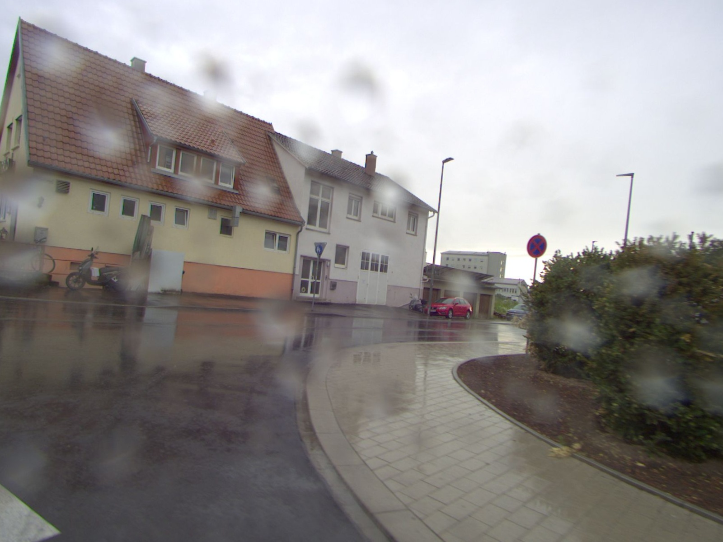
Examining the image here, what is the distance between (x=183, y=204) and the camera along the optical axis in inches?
733

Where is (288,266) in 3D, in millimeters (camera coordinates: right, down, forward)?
(-3783, -231, 22947)

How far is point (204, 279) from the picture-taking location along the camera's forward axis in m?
19.5

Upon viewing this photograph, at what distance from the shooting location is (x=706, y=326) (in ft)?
17.7

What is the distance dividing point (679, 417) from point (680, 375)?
0.53 meters

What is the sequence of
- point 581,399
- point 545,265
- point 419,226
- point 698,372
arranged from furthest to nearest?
point 419,226
point 545,265
point 581,399
point 698,372

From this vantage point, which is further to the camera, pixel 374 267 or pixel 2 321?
pixel 374 267

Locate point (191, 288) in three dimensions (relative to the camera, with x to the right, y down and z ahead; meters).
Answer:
(-7.38, 0.73, 19.11)

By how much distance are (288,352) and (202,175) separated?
9.57 m

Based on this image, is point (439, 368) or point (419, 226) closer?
point (439, 368)

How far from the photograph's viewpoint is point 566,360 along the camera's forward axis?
8.64 m

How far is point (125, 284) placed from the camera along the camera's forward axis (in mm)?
15421

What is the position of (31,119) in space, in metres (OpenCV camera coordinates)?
(-11.57, -5.12, 15.45)

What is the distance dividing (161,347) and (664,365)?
17826mm

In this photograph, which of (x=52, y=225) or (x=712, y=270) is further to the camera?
(x=52, y=225)

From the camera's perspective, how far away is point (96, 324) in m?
16.4

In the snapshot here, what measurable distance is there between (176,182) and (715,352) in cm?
1850

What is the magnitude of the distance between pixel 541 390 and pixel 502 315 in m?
36.5

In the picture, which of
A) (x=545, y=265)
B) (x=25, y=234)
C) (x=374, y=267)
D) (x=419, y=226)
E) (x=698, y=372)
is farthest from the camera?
(x=419, y=226)

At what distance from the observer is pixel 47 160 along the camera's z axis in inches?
585

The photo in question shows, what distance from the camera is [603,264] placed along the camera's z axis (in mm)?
8051

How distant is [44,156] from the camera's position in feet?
48.9

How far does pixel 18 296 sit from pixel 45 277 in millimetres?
908
